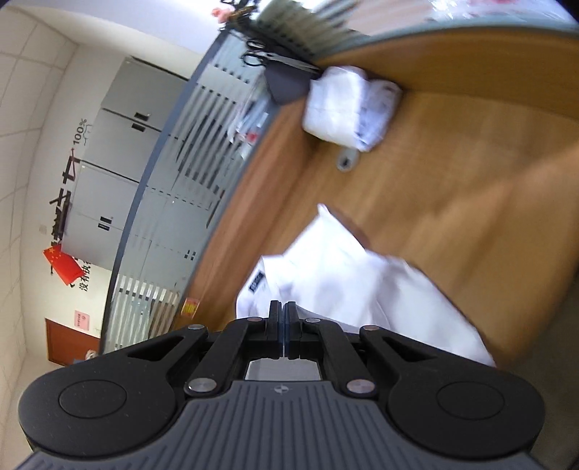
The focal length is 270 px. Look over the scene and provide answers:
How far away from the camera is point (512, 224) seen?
0.202 m

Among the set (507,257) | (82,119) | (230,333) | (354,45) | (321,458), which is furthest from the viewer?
(82,119)

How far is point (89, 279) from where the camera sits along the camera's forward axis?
2.468m

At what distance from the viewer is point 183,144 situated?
521mm

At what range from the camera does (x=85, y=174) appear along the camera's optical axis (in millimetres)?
1728

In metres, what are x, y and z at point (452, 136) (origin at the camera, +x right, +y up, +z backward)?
(0.231, 0.145, -0.293)

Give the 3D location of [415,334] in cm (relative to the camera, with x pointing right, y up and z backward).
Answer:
(14.7, -10.0, -26.1)

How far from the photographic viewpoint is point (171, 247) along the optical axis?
614 millimetres

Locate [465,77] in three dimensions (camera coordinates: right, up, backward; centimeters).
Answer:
(24.2, 22.0, -24.6)

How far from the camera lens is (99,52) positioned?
1355 millimetres

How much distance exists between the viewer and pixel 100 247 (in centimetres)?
206.6

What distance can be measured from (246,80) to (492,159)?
48.4 centimetres

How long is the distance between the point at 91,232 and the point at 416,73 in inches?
99.26

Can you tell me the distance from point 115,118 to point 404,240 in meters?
2.081

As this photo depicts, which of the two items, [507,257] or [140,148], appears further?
[140,148]

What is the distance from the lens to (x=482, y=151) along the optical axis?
24.9 cm

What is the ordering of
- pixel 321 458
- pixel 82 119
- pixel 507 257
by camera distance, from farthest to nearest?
pixel 82 119 → pixel 507 257 → pixel 321 458

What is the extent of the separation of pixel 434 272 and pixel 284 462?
11.58 inches

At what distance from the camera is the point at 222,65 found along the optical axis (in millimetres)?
468

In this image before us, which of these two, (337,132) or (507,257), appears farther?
(337,132)

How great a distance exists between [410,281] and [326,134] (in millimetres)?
330

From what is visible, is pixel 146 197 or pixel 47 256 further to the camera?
pixel 47 256

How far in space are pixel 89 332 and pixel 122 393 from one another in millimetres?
3864
